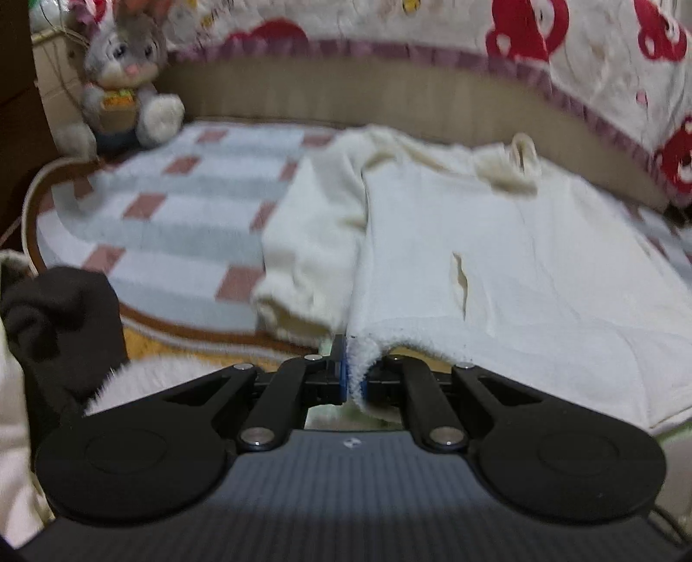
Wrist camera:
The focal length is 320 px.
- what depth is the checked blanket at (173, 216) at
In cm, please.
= 43.4
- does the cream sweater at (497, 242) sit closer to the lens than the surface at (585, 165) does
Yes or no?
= Yes.
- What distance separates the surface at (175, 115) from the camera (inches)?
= 22.6
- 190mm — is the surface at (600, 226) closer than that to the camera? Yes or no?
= No.
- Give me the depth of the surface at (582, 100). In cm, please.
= 49.2
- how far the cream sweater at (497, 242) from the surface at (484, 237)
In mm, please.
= 21
